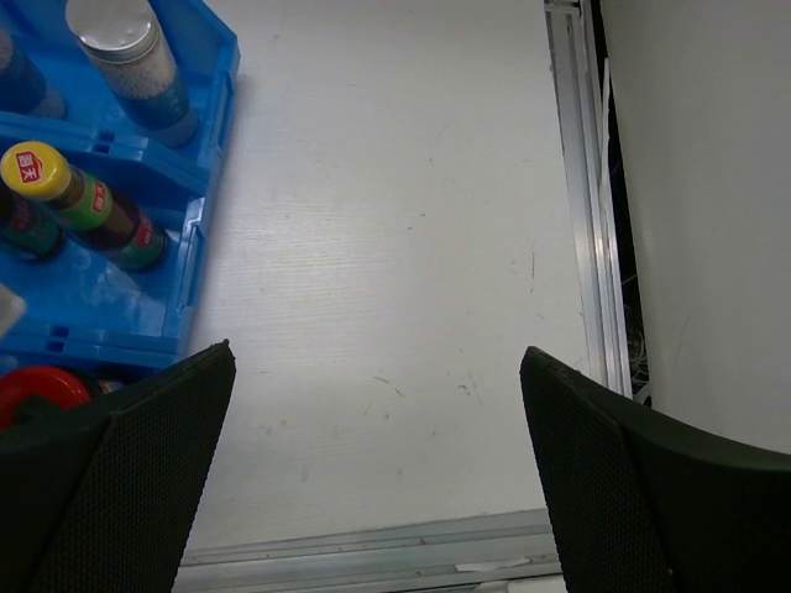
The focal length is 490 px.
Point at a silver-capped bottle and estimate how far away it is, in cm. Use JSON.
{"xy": [119, 33], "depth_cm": 33.9}
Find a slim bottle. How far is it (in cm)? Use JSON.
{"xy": [94, 213], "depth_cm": 33.0}
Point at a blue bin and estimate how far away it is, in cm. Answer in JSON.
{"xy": [94, 314], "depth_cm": 44.8}
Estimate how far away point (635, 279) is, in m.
0.610
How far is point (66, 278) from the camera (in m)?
0.448
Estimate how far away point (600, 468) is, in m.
0.092
